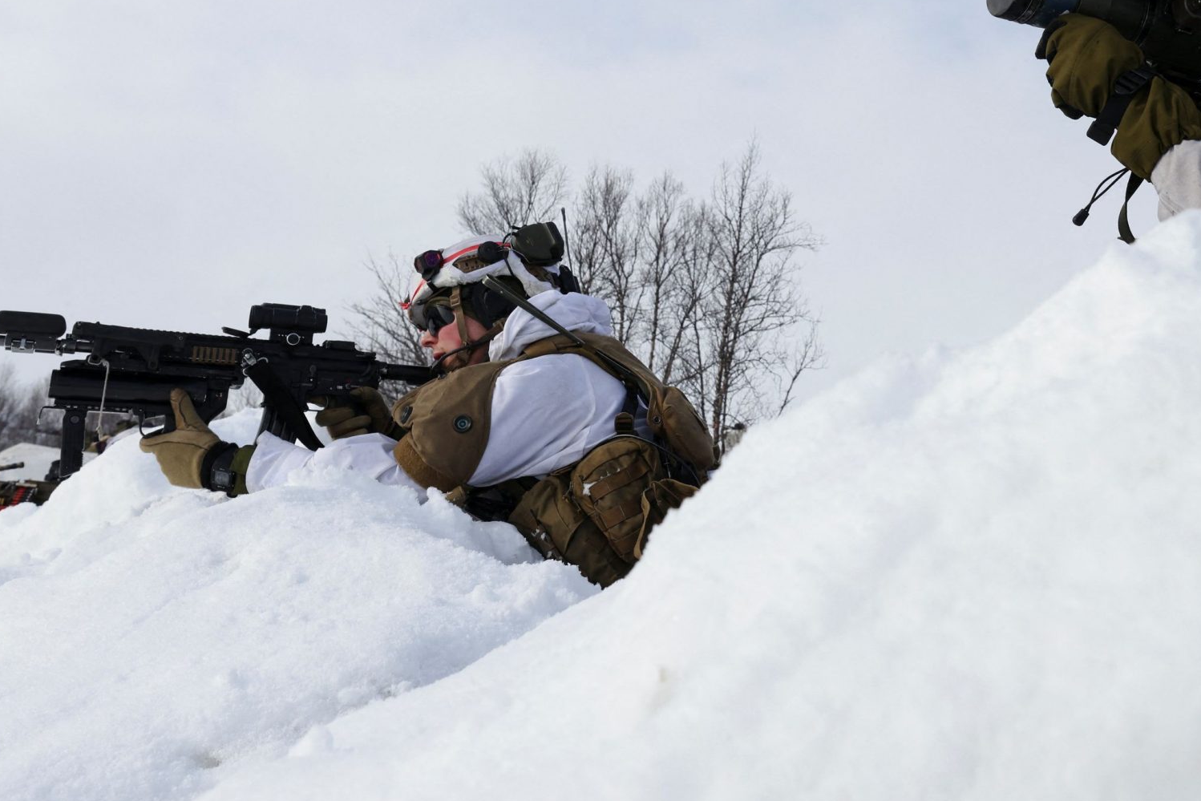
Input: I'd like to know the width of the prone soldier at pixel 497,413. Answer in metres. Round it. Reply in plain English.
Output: Maybe 0.5 m.
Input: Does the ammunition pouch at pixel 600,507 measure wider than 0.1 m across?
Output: yep
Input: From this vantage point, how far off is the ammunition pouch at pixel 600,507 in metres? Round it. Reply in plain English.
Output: Its depth is about 2.4 m.
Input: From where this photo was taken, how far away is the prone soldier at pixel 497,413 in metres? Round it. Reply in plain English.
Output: The camera is 2.5 m from the prone soldier at pixel 497,413.
